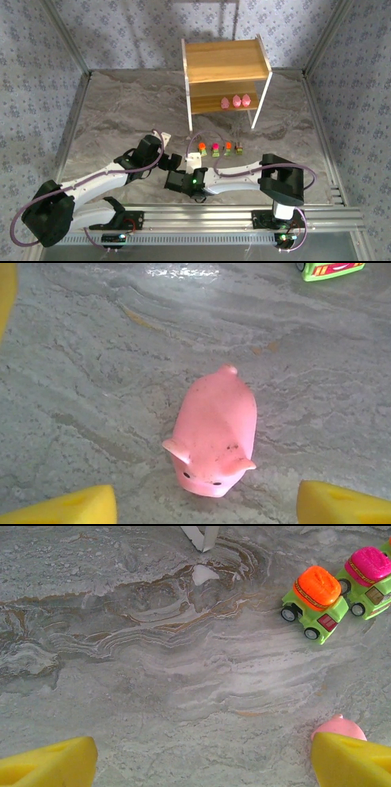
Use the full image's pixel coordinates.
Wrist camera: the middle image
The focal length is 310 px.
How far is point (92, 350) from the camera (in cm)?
14.5
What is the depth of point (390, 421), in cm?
13.0
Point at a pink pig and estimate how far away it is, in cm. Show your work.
Position in the image: (215, 435)
Edge pixels: (189, 388), (238, 481)
Span in the image = sqrt((238 - 189)^2 + (481 - 388)^2) = 105 px
True span: about 3.8 cm
Distance = focal length * true span / span in the image = 310 * 3.8 / 105 = 11.2 cm
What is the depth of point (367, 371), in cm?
13.4
